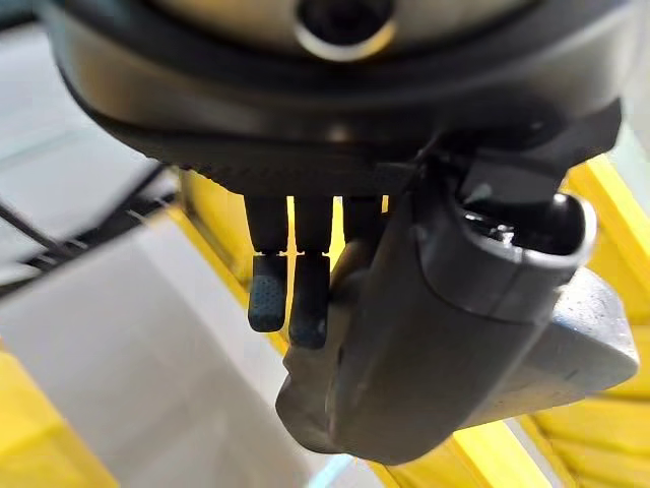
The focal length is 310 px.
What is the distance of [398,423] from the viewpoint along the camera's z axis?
107 mm

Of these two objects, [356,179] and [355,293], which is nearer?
[356,179]

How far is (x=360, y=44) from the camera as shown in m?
0.046

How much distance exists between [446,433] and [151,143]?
119 mm

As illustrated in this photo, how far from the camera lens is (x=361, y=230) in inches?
5.24

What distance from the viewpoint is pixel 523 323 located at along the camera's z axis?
0.068 metres

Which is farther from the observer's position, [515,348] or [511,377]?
[511,377]

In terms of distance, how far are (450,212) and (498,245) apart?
0.44 inches

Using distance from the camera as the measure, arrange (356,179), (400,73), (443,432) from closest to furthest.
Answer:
(400,73), (356,179), (443,432)

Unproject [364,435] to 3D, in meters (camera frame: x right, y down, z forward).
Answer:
(0.010, 0.070, 0.120)

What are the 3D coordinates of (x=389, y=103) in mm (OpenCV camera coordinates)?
(8, -26, 52)

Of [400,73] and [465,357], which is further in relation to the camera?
[465,357]

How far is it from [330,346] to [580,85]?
11.6cm

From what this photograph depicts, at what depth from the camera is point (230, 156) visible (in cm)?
6.7

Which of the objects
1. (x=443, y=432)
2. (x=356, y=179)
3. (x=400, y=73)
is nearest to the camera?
(x=400, y=73)

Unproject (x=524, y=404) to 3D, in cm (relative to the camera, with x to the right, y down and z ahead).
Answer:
(7.3, 5.8, 12.1)

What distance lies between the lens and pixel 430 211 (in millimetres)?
66

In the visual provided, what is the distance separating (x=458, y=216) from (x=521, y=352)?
38 millimetres

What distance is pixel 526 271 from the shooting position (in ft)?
0.201

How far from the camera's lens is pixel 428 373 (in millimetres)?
85

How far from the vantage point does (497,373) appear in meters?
0.079

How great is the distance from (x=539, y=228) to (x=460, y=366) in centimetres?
3.9
